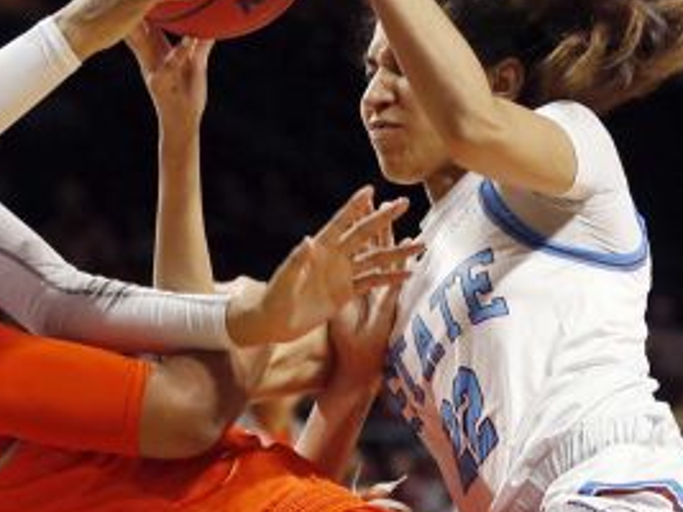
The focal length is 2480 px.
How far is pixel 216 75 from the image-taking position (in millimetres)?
18841

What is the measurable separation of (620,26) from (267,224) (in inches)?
536

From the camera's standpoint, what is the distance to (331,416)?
12.7 ft

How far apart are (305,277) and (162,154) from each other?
19.2 inches

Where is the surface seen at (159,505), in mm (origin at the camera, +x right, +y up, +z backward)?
(-250, -344, -3406)

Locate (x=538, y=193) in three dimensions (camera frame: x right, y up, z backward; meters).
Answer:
(0.28, 0.09, -3.51)

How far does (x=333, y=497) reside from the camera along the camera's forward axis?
3463 millimetres

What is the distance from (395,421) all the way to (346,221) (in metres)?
10.3

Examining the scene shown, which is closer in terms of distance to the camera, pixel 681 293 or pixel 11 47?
pixel 11 47

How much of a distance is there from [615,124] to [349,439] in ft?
45.9

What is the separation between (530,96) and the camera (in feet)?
12.6

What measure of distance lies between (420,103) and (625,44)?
21.8 inches

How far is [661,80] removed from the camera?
386 centimetres

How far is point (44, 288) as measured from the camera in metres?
3.62

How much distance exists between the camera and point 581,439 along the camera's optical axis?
345 cm

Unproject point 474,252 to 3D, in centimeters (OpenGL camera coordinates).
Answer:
(19, 1, -358)

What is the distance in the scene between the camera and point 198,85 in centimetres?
382

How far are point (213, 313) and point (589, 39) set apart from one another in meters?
0.76

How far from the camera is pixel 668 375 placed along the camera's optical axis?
16.1 meters
